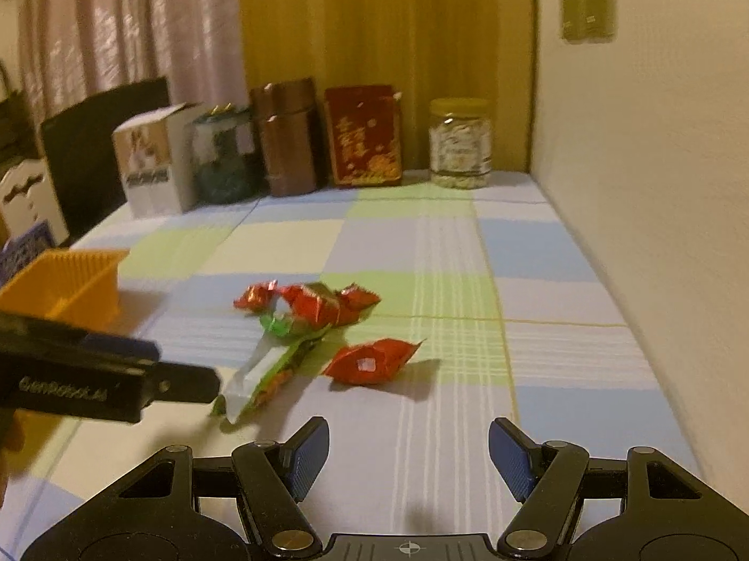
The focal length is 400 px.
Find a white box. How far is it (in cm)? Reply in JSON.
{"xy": [153, 142], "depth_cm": 51.7}
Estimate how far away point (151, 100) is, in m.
0.786
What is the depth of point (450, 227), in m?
0.483
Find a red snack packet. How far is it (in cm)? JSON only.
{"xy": [367, 364], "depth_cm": 26.8}
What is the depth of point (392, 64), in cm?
56.3
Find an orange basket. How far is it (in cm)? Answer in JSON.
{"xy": [70, 286], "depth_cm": 38.6}
